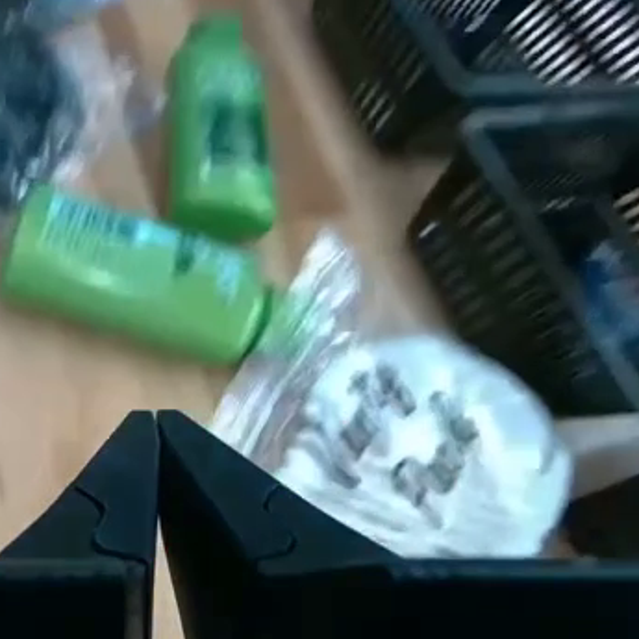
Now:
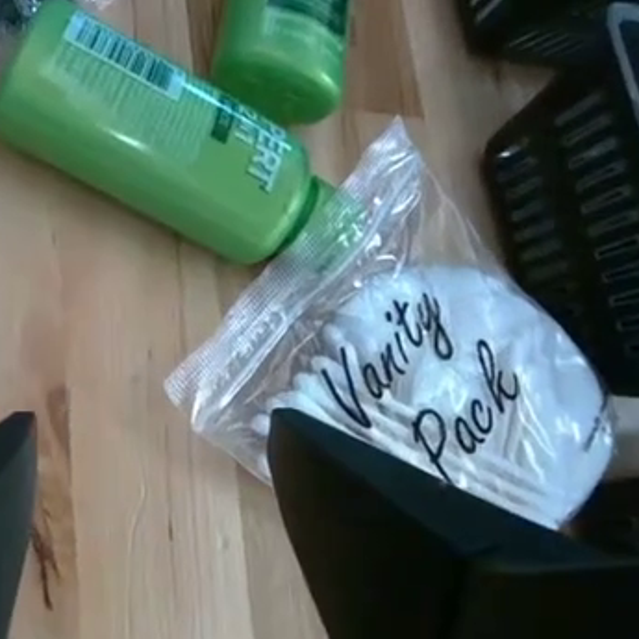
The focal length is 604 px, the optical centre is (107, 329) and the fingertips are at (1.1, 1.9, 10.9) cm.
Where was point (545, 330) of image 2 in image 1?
[487, 376]
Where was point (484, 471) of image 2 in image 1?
[466, 505]
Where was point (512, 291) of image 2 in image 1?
[453, 348]
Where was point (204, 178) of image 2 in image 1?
[177, 306]
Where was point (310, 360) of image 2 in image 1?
[295, 436]
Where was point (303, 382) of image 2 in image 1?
[292, 456]
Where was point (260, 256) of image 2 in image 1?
[234, 358]
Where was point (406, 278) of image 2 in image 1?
[359, 354]
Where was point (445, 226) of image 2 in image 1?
[383, 306]
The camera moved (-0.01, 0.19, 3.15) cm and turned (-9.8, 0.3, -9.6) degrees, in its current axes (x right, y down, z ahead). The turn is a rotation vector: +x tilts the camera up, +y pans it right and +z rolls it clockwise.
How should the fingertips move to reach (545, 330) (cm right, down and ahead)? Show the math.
In image 1: (487, 376)
Lens distortion: small
Corrected for the turn = (487, 376) rotated by (9.8, -0.3, 9.6) degrees = (475, 335)
Disparity in x = 475 - 545 = -70 px
Pixels from centre = 475 - 107 = 368 px
Depth = (focal length · move right - pixels from centre · move ahead) / disparity = (604 · (-0.01) - 368 · 3.15) / (-70) = (-6.04 - 1159.2) / (-70) = -1165.24 / (-70) = 16.6 cm
Right of the camera ≈ 12.2 cm
Down from the camera ≈ 0.0 cm
Offset = (right, down, depth) - fingertips = (12.2, 0.0, 16.6) - (1.1, 1.9, 10.9) = (11.1, -1.9, 5.7) cm
Is that point where the fingertips would close? no
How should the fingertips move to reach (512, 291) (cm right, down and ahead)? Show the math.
In image 1: (453, 348)
Lens distortion: small
Corrected for the turn = (453, 348) rotated by (9.8, -0.3, 9.6) degrees = (450, 302)
Disparity in x = 450 - 512 = -62 px
Pixels from centre = 450 - 107 = 343 px
Depth = (focal length · move right - pixels from centre · move ahead) / disparity = (604 · (-0.01) - 343 · 3.15) / (-62) = (-6.04 - 1080.45) / (-62) = -1086.49 / (-62) = 17.5 cm
Right of the camera = (x - centre x) · depth / focal length = (512 - 107) · 17.5 / 604 = 11.7 cm
Down from the camera = (y - centre y) · depth / focal length = (291 - 329) · 17.5 / 604 = -1.1 cm
Offset = (right, down, depth) - fingertips = (11.7, -1.1, 17.5) - (1.1, 1.9, 10.9) = (10.6, -3.0, 6.6) cm
Is that point where the fingertips would close? no
